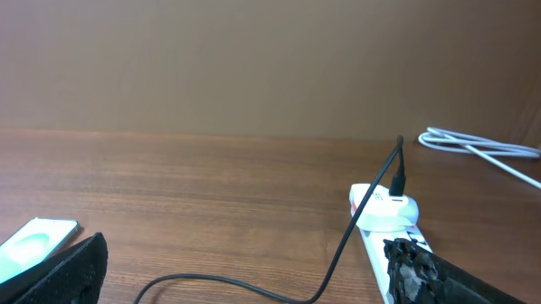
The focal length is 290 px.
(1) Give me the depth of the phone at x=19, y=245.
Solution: ~0.335 m
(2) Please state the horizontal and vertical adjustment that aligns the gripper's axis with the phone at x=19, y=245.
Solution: Left by 0.266 m / down by 0.175 m
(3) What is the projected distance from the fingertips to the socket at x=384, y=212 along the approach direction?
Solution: ~0.195 m
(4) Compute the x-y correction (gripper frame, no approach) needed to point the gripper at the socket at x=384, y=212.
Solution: Right by 0.151 m / down by 0.134 m
